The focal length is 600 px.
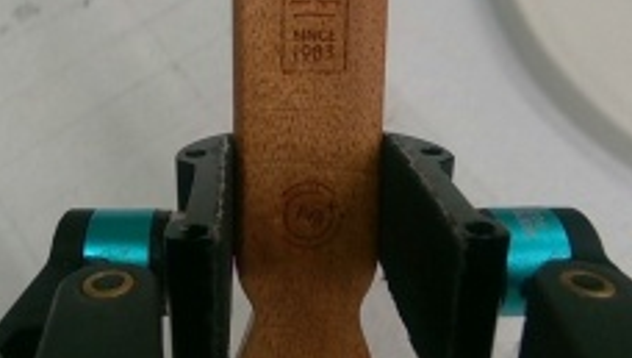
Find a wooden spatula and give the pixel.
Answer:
[311,109]

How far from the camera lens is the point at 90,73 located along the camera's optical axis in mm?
192

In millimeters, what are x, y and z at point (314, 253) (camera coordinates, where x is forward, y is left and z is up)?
(93, 0, -11)

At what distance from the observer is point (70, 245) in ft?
0.25

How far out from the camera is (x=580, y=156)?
0.21 metres

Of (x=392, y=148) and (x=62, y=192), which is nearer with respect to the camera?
(x=392, y=148)

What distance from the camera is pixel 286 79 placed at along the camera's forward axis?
84 mm

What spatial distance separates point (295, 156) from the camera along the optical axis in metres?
0.09

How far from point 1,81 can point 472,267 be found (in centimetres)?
17.1

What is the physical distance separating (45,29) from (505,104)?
0.16m

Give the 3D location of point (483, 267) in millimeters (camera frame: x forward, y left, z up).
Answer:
(72, -19, -10)

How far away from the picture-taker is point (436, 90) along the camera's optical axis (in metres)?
0.21

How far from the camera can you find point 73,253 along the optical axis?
0.07 meters

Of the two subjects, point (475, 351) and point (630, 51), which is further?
point (630, 51)

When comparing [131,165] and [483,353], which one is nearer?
[483,353]

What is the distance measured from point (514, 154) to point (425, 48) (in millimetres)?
47

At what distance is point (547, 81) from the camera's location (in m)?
0.22

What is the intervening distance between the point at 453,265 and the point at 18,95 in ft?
0.54
